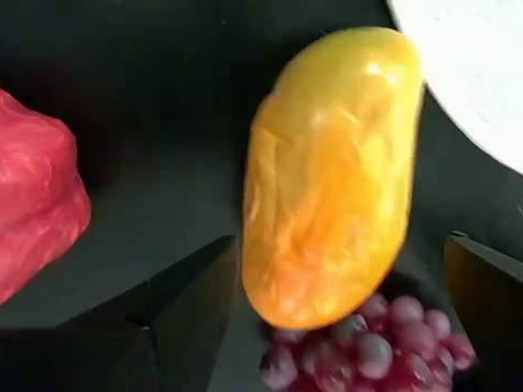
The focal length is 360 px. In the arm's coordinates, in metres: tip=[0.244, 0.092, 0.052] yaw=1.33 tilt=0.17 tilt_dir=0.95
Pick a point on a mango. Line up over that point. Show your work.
Mango: at (333, 175)
Where the gripper would land: (337, 227)
Offset right in the image ≈ -0.001 m
Offset up in the image ≈ 0.018 m
Image right, in the arm's axes = (cos(yaw), sin(yaw)) = (cos(1.33), sin(1.33)) = (0.238, 0.971)
Image up, in the arm's axes = (-sin(yaw), cos(yaw)) = (-0.971, 0.238)
Move = offset right * image right + offset up * image up = -0.001 * (0.238, 0.971) + 0.018 * (-0.971, 0.238) = (-0.018, 0.003) m
New position = tip + move = (0.244, 0.092) + (-0.018, 0.003) = (0.226, 0.095) m
Distance to move = sqrt((-0.018)^2 + 0.003^2) = 0.018 m
Lined up already (within 0.02 m)? 0.018 < 0.02, so yes
